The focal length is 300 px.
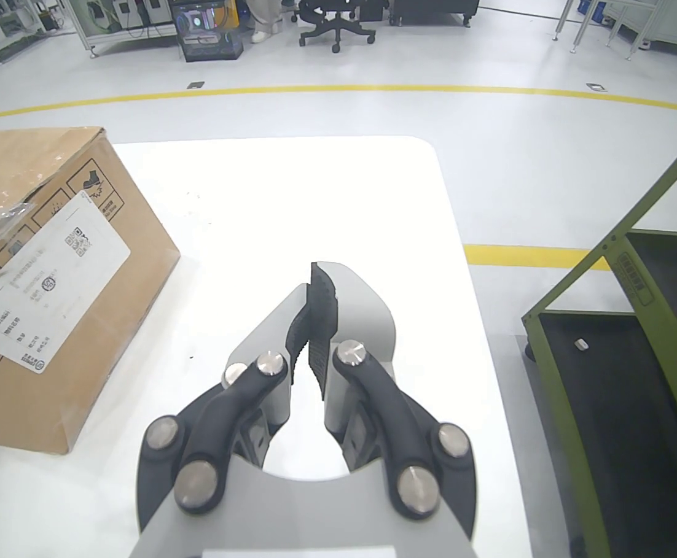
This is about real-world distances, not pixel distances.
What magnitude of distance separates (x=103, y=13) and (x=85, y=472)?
12.773 ft

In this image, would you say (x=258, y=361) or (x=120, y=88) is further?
(x=120, y=88)

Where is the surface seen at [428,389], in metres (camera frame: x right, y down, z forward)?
(0.077, 0.098, 0.263)

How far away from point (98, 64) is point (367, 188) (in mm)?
3496

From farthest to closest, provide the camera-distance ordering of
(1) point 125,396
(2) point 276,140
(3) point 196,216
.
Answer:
1. (2) point 276,140
2. (3) point 196,216
3. (1) point 125,396

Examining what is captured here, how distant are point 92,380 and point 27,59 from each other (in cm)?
477.9

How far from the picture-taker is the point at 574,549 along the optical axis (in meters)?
0.627

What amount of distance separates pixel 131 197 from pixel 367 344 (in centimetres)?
29.0

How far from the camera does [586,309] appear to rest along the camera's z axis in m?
1.004

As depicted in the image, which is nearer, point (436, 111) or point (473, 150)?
point (473, 150)

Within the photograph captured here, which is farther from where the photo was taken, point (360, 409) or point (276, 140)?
point (276, 140)

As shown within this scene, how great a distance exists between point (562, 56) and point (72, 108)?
12.219 feet

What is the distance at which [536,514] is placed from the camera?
0.685 m

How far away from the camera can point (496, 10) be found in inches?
114.01

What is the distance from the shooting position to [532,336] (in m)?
0.827

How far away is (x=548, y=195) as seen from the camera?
53.23 inches

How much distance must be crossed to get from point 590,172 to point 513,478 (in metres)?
1.765

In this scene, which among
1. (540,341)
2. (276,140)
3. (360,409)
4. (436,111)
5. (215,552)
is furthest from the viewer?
(436,111)

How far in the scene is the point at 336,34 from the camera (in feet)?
7.424

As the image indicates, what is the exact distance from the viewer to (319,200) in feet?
1.330

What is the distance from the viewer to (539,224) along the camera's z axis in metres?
1.250

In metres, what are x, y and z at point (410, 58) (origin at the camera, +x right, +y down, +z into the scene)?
(0.525, -1.638, 2.203)

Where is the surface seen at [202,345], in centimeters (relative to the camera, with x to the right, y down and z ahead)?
(-14.2, 6.8, 28.9)
